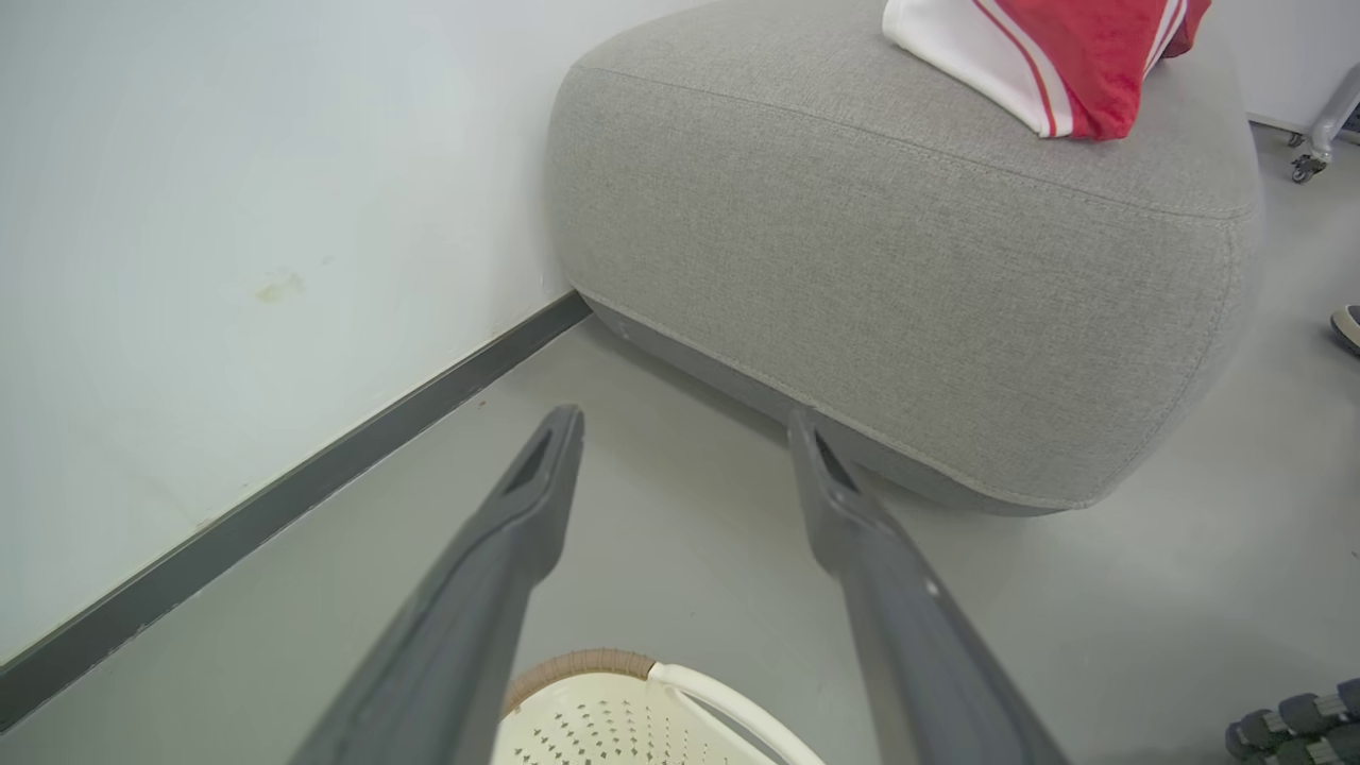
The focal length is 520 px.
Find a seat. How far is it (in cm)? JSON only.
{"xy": [904, 267], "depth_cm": 33.3}
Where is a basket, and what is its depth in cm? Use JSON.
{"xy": [594, 707], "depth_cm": 29.9}
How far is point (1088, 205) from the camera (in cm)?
27.9
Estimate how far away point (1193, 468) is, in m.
0.541
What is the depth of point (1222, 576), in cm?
45.6
